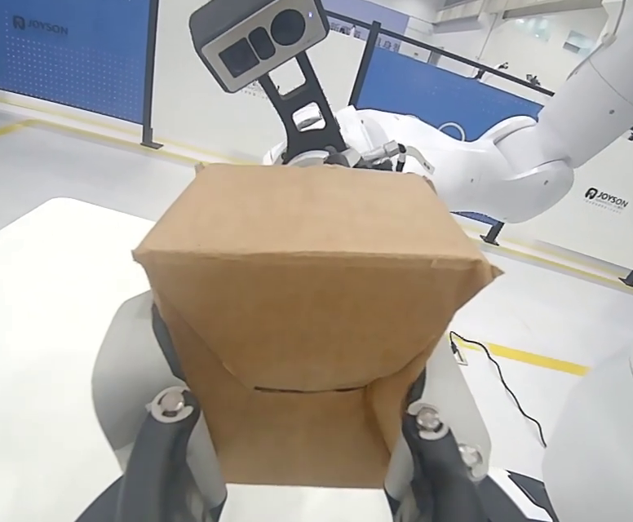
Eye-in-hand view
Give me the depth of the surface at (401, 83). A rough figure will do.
292 cm

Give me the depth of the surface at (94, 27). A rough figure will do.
275 cm

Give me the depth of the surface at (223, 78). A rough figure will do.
23 cm

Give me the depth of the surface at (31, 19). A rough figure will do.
272 cm

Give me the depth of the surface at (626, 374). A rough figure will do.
35 cm

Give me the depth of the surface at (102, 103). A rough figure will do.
299 cm

